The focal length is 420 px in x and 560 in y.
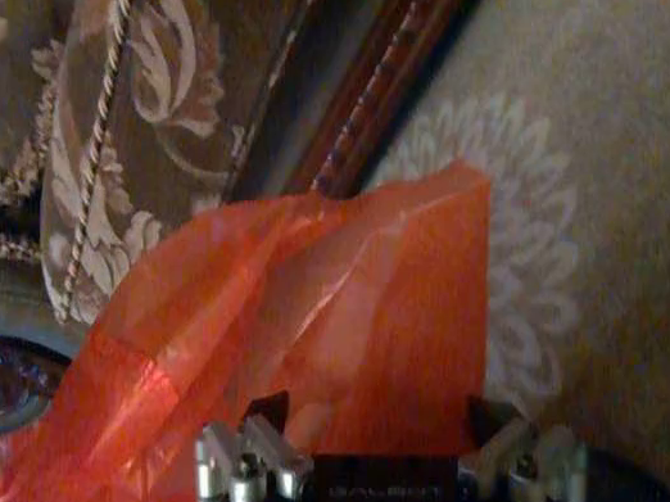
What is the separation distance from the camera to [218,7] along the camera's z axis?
444 millimetres

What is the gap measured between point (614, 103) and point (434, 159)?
0.257 meters

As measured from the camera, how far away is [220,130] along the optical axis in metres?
0.504

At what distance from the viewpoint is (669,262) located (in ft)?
1.204

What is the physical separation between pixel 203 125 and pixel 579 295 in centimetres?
44.3

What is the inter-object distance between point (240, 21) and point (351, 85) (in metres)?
0.200

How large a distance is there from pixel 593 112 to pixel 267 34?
36.9 cm

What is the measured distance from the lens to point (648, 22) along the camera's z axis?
433mm

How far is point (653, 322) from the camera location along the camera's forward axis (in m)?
0.365

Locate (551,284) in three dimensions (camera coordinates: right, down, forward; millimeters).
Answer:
(241, 28, 453)

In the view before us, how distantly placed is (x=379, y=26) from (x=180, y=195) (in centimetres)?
31.5

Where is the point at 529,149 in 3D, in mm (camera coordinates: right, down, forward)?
(245, -96, 518)

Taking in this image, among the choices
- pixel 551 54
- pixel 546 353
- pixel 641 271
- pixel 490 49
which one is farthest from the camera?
pixel 490 49

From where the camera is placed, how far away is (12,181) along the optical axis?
0.609m

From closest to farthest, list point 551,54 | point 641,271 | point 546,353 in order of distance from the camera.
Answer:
1. point 641,271
2. point 546,353
3. point 551,54

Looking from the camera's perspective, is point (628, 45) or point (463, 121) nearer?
point (628, 45)

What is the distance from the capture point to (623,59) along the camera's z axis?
44.6cm

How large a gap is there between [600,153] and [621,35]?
105 millimetres

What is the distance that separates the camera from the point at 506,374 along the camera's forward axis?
18.55 inches

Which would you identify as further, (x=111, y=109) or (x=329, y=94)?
(x=329, y=94)

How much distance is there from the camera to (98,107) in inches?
19.29

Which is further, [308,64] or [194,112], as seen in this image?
[308,64]

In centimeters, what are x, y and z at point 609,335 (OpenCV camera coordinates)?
(26.8, 6.2, 39.3)
